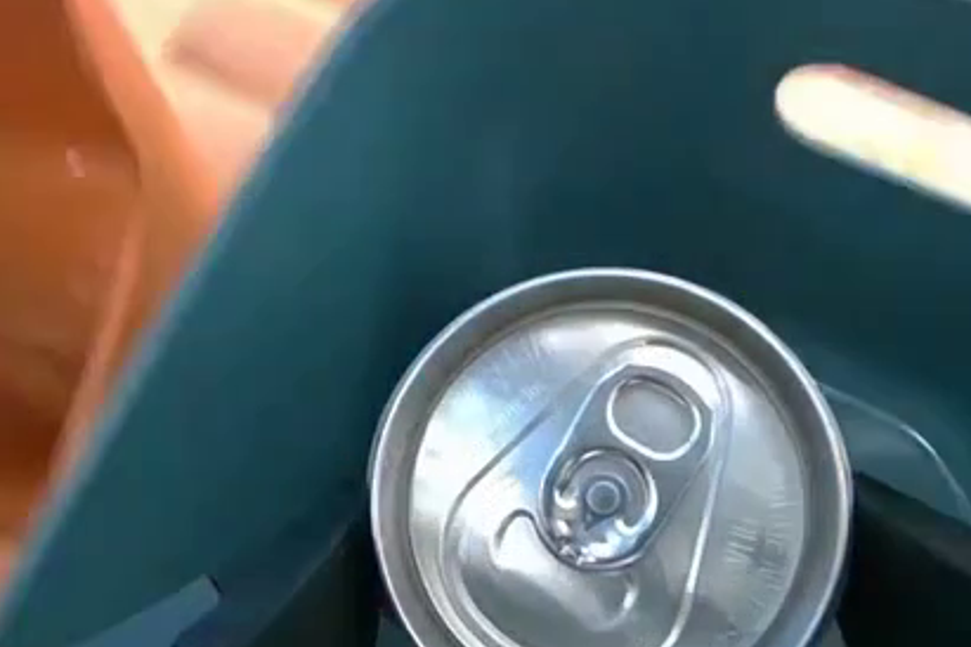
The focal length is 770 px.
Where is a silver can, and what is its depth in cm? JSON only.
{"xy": [610, 468], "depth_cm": 9.5}
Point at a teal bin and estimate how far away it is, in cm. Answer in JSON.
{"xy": [532, 131], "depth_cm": 15.3}
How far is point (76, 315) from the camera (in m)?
0.227
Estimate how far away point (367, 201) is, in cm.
13.1
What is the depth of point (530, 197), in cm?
17.1
